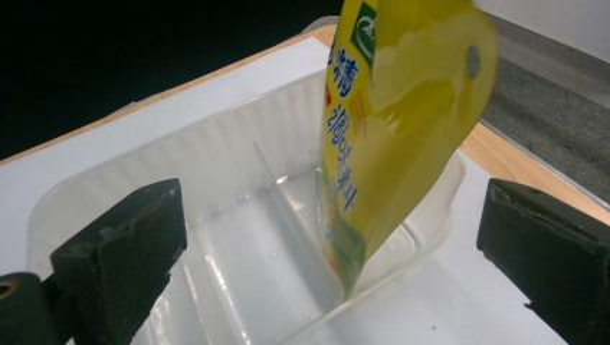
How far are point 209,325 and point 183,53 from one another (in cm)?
115.1

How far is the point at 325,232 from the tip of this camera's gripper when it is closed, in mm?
81

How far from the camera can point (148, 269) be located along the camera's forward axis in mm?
71

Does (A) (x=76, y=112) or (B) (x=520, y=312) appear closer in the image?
(B) (x=520, y=312)

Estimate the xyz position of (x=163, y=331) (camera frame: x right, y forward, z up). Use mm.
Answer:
(-102, 224, -115)

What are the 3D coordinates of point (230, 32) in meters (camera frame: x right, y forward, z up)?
(-0.284, 1.206, 0.542)

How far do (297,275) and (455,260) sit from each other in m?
0.121

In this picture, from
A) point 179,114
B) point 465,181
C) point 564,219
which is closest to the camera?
point 564,219

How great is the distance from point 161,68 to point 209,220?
107.5 centimetres

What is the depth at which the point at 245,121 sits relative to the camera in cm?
23.3

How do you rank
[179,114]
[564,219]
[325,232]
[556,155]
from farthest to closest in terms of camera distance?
[556,155] → [179,114] → [325,232] → [564,219]

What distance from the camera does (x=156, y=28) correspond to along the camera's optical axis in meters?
1.040

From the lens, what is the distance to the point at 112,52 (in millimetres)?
1021

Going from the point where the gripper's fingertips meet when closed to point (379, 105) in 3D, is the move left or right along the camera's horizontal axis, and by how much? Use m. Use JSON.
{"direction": "right", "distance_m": 0.020}

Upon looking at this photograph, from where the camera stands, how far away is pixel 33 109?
1.010m

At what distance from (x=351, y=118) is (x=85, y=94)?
4.026 ft

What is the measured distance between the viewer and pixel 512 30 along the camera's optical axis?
4.762ft

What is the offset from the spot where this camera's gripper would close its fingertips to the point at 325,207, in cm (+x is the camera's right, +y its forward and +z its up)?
(0.4, 6.9, -1.4)

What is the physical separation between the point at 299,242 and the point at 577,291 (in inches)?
8.05

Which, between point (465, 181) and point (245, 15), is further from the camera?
point (245, 15)

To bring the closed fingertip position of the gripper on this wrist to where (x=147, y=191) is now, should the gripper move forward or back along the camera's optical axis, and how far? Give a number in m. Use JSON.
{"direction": "back", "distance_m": 0.032}

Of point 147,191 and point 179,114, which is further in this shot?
point 179,114

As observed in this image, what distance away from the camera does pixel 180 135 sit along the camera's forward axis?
0.215 meters

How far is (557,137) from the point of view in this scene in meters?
1.123

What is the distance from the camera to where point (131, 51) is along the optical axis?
3.451ft

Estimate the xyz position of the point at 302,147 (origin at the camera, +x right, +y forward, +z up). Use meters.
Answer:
(-0.001, 0.278, 0.022)

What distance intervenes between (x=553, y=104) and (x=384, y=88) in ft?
4.840
